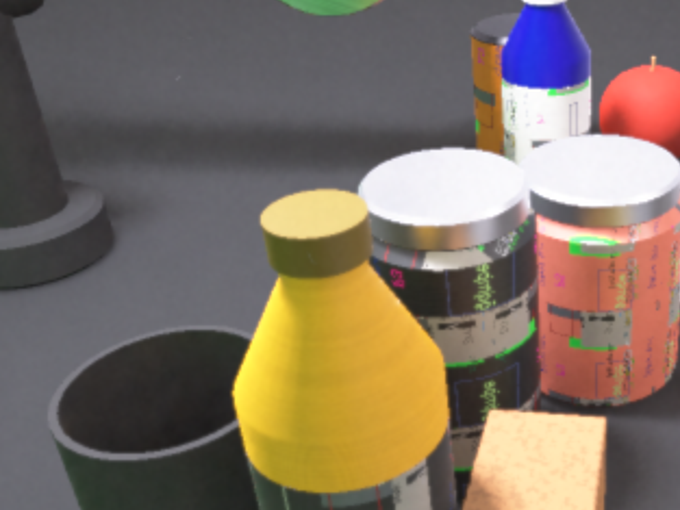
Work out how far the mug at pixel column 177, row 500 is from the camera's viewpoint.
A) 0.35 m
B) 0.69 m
A
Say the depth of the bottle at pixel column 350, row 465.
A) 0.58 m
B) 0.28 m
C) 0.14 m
B
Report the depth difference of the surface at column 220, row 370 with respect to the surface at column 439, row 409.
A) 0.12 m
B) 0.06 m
A
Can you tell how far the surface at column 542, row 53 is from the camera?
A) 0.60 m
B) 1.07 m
A
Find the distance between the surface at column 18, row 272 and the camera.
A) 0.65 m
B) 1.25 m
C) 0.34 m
A
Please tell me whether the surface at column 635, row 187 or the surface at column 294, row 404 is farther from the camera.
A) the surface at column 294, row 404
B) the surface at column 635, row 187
B
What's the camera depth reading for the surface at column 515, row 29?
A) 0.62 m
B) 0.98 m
A
